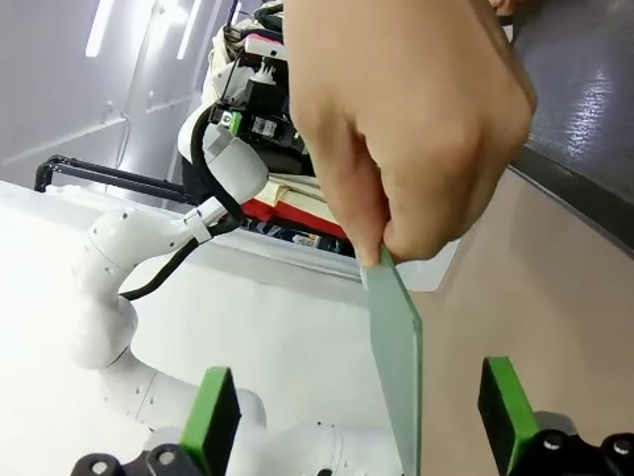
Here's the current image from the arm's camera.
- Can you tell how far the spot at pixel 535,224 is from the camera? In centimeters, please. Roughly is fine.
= 46
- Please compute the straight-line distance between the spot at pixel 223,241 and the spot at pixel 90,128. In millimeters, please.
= 1965
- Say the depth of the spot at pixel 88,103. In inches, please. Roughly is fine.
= 124
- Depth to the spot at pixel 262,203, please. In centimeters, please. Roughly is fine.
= 206
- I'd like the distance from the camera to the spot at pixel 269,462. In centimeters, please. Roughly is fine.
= 81
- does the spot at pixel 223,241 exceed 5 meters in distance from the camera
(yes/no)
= No.
